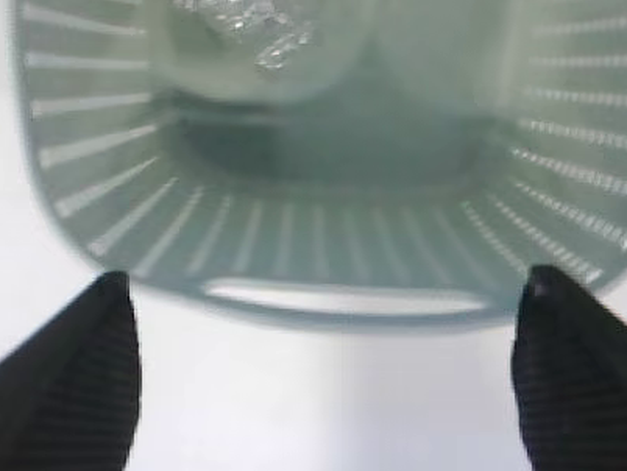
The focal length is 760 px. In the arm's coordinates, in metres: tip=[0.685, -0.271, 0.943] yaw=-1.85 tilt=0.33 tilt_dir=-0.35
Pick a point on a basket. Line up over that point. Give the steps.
Basket: pixel (610, 97)
Where the gripper would land: (307, 162)
Offset right in the image ≈ 0.086 m
Offset up in the image ≈ 0.025 m
Image right, in the arm's axes = (cos(yaw), sin(yaw)) = (cos(-1.85), sin(-1.85)) = (-0.276, -0.961)
Image up, in the arm's axes = (-sin(yaw), cos(yaw)) = (0.961, -0.276)
Move = offset right × image right + offset up × image up = 0.086 × (-0.276, -0.961) + 0.025 × (0.961, -0.276) = (0.000, -0.090) m
Target = tip + move = (0.685, -0.271) + (0.000, -0.090) = (0.685, -0.361) m
Distance to move = √(0.000² + (-0.090)²) = 0.090 m
Lined up before moving (within 0.02 m)? 0.090 ≥ 0.02, so no
